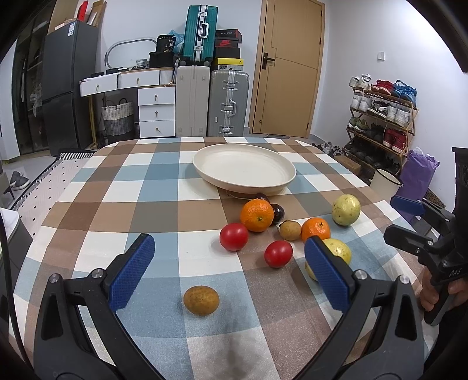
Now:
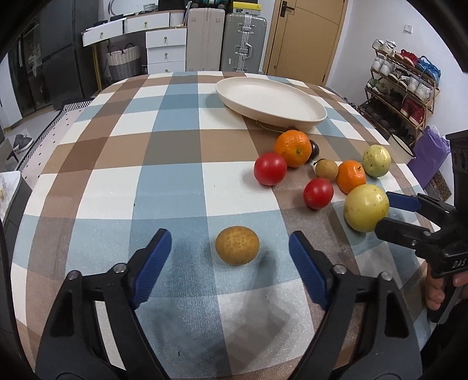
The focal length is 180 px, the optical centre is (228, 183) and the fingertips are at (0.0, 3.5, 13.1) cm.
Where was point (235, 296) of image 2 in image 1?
[202, 339]
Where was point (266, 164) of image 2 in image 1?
[229, 233]
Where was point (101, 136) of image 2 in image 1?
[94, 201]
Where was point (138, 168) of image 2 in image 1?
[125, 235]
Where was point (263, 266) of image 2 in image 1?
[226, 316]
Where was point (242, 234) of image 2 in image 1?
[202, 292]
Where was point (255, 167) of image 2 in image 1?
[220, 236]
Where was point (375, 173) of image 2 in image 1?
[345, 222]
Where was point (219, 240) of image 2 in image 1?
[185, 296]
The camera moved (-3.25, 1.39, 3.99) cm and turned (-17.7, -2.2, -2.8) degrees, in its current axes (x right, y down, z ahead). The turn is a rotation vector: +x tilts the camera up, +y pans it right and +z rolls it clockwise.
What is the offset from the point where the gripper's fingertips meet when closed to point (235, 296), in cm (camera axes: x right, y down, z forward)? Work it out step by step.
Same point in image 1: (202, 339)
Lens distortion: too large to triangulate
Estimated depth ≈ 12.5 cm
Right of the camera ≈ 0.6 cm
Down from the camera ≈ 9.2 cm
From the fingertips = (right, down, depth) − fingertips = (0.6, 9.2, 12.5) − (0.0, 3.5, 13.1) = (0.6, 5.7, -0.6) cm
Would the fingertips close on that exact spot? no
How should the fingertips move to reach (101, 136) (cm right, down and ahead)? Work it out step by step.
Same point in image 1: (94, 201)
Lens distortion: too large to triangulate
Estimated depth ≈ 23.7 cm
Right of the camera ≈ -21.0 cm
Down from the camera ≈ -7.7 cm
From the fingertips = (right, down, depth) − fingertips = (-21.0, -7.7, 23.7) − (0.0, 3.5, 13.1) = (-21.0, -11.2, 10.6) cm
Would the fingertips close on that exact spot? no
